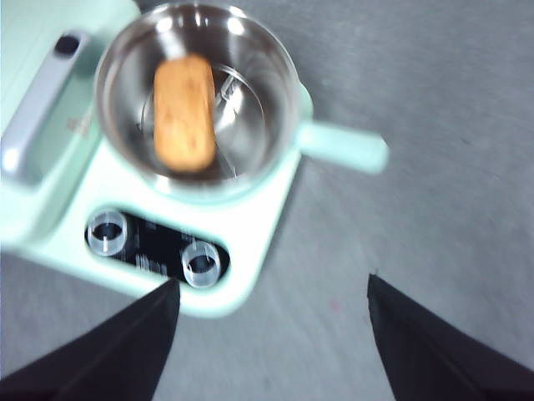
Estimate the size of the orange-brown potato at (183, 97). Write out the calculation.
True size: about 8.9 cm
Opposite edges: (183, 57), (185, 170)
Size in the image = sqrt((185 - 183)^2 + (170 - 57)^2) = 113 px
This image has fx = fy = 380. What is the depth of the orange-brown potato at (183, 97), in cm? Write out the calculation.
Distance = focal length * true size / size in the image = 380 * 8.9 / 113 = 29.9 cm
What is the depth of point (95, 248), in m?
0.328
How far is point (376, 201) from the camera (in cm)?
43.9
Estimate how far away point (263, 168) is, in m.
0.281
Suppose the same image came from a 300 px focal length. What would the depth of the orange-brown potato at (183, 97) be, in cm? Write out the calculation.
Distance = focal length * true size / size in the image = 300 * 8.9 / 113 = 23.6 cm
